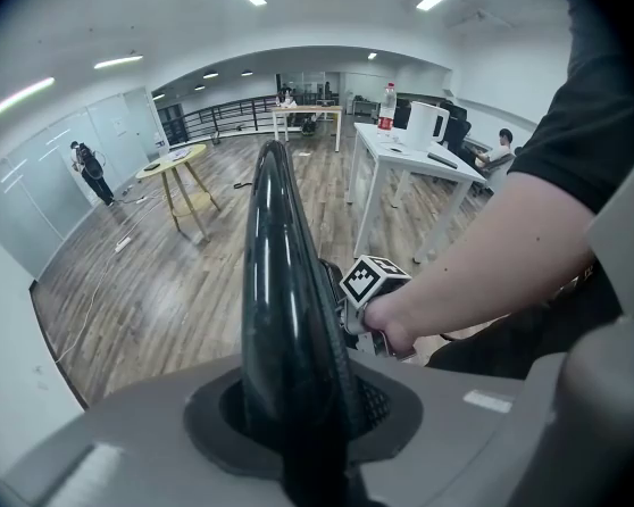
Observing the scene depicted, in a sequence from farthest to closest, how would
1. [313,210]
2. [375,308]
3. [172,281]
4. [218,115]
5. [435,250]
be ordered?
1. [218,115]
2. [313,210]
3. [435,250]
4. [172,281]
5. [375,308]

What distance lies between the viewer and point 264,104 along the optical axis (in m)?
3.496

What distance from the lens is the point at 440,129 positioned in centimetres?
68.3

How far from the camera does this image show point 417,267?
46.88 inches

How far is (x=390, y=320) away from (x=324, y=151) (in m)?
3.204

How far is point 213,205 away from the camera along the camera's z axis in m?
1.699

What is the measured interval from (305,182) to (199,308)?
174.4 cm

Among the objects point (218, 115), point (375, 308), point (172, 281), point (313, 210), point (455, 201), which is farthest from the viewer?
point (218, 115)

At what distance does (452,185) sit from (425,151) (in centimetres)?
213.1

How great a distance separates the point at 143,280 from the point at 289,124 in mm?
4542

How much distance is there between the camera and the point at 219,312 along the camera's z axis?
0.938 meters

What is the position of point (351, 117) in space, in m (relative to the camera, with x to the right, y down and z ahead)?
(1.389, -5.142, 5.593)

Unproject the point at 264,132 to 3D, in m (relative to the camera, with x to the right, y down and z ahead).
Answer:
(-1.315, -3.186, 3.865)

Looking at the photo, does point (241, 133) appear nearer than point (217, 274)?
No

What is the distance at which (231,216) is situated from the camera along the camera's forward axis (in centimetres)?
156.0

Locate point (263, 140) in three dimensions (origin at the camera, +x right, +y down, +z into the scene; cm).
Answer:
(-118.1, -260.2, 343.1)

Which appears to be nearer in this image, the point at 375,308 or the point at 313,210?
the point at 375,308

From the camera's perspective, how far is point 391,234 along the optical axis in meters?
1.405

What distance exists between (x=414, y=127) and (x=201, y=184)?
1649mm

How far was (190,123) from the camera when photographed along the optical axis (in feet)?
11.698

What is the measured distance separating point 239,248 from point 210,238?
0.340m

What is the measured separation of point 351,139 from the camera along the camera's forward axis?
352.7cm

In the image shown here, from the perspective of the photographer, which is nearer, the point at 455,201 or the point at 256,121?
the point at 455,201
